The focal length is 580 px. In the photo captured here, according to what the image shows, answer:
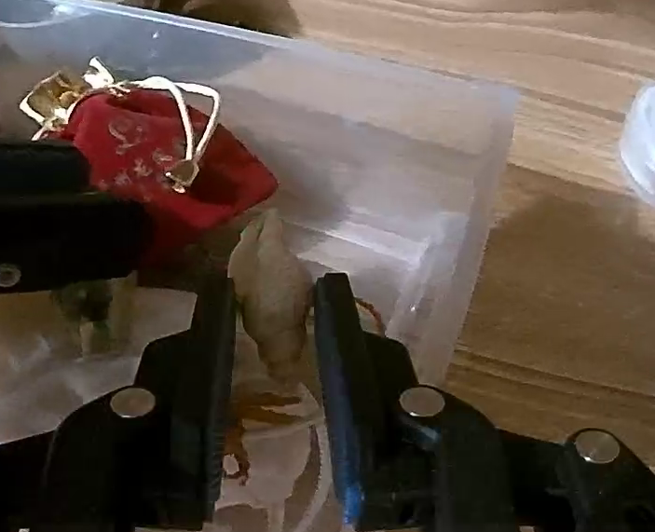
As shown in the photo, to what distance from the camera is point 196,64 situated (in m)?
0.198

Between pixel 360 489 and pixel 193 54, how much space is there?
0.558ft

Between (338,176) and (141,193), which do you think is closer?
(141,193)

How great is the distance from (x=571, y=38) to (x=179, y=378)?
0.253 metres

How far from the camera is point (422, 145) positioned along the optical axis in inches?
7.50

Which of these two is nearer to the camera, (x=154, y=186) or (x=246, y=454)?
(x=246, y=454)

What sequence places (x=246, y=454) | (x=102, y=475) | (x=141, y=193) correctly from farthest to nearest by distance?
1. (x=141, y=193)
2. (x=246, y=454)
3. (x=102, y=475)

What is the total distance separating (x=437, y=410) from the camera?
0.081m

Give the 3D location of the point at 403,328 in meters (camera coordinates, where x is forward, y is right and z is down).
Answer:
(0.199, 0.027, 0.022)

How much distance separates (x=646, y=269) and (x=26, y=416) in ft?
0.753

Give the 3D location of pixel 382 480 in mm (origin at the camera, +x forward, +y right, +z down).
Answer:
(73, 8, 29)

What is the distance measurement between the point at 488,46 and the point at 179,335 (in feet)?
0.785

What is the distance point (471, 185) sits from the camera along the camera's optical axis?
19.5 cm

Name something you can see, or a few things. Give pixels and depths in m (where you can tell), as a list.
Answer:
- beige seashell [273, 288]: 0.126 m
- clear plastic bin [473, 185]
- red drawstring pouch [175, 167]: 0.187 m

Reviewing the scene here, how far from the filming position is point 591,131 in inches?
10.58

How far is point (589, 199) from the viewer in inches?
9.55

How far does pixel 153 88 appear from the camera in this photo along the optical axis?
8.05 inches

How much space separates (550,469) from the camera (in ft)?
0.242
